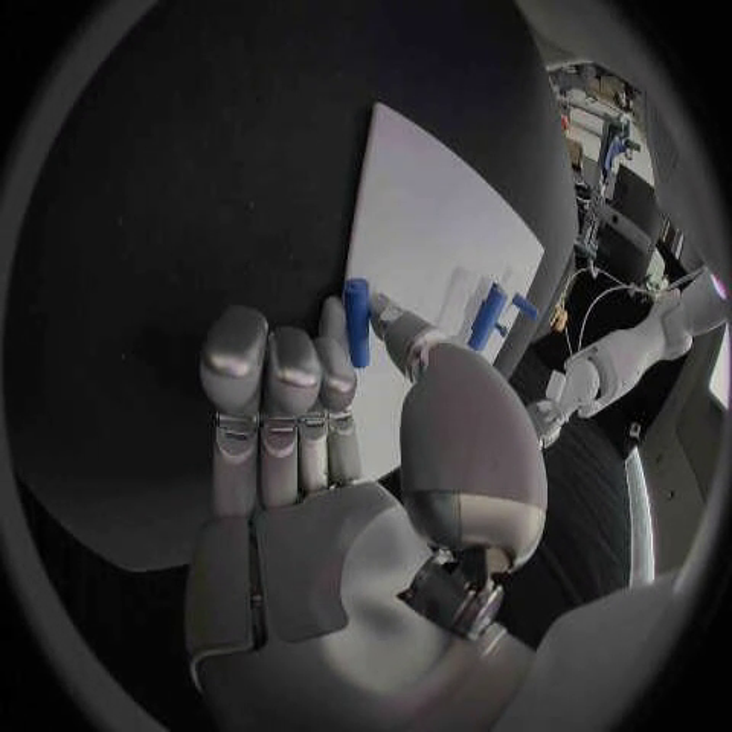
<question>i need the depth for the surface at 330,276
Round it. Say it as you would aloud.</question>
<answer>eleven centimetres</answer>
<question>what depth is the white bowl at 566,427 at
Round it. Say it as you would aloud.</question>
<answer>not visible</answer>
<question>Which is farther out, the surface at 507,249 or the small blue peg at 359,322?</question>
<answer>the surface at 507,249</answer>
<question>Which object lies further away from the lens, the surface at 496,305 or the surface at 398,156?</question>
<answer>the surface at 496,305</answer>
